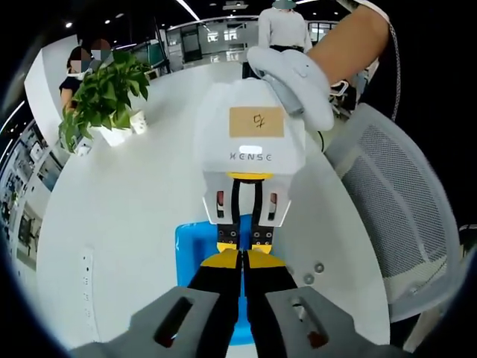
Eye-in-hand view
Given the blue container at [196, 239] and the tan square label at [249, 121], return the one farther from the camera.

The blue container is farther.

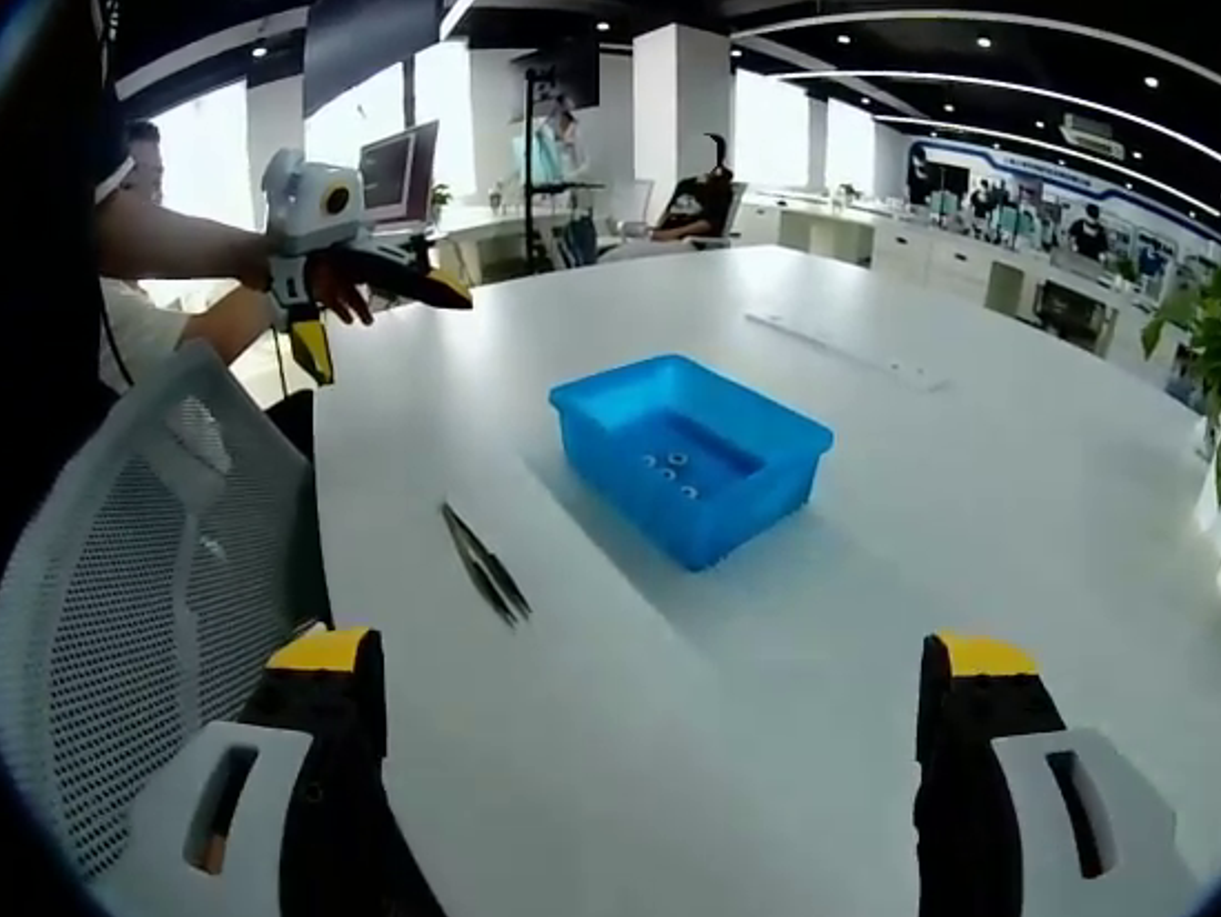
Given the blue container at [704, 462] and the tweezers at [487, 571], return the one farther from the camera.

The blue container is farther.

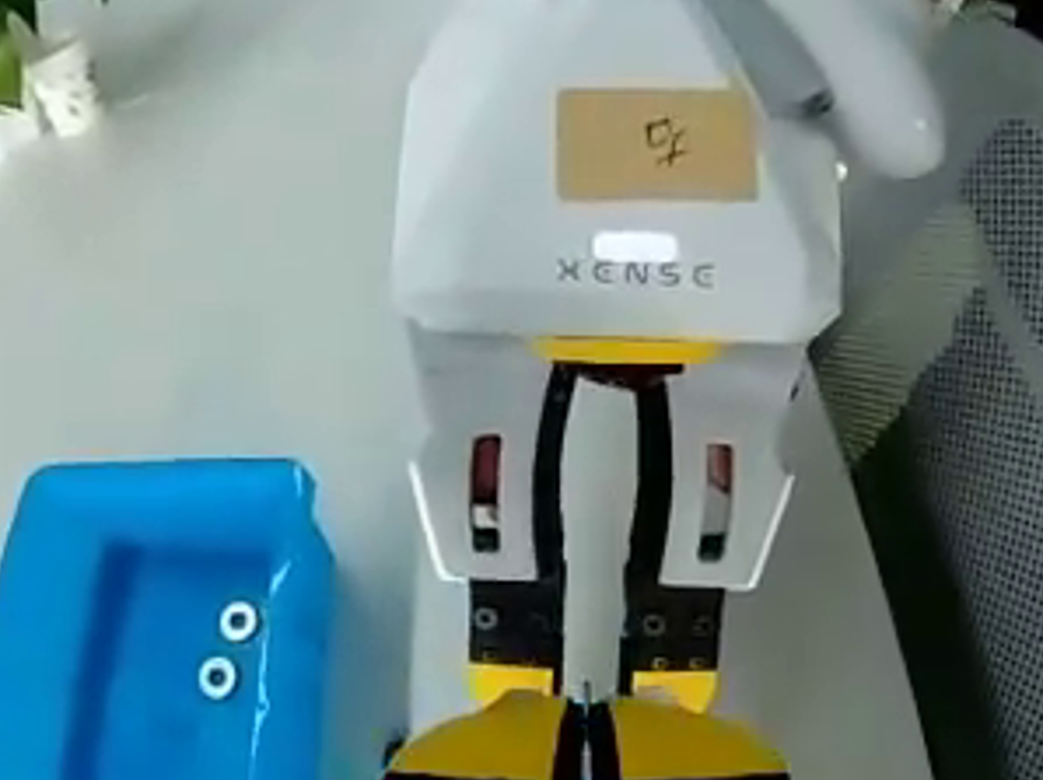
Given the blue container at [141, 722] and the tan square label at [631, 145], return the one farther from the camera.

The blue container is farther.

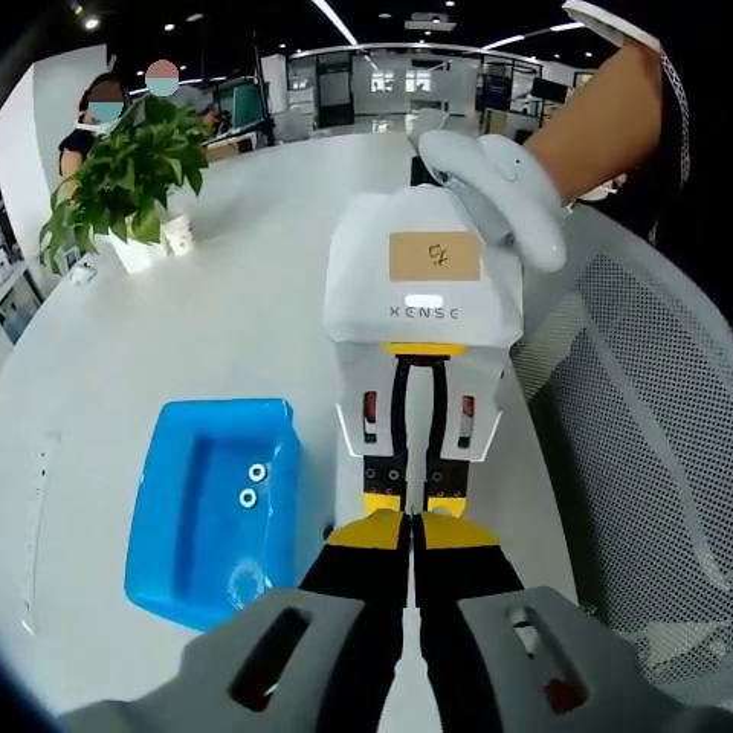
Given the blue container at [211, 542] and the tan square label at [422, 255], return the one farther from the camera.

The blue container is farther.

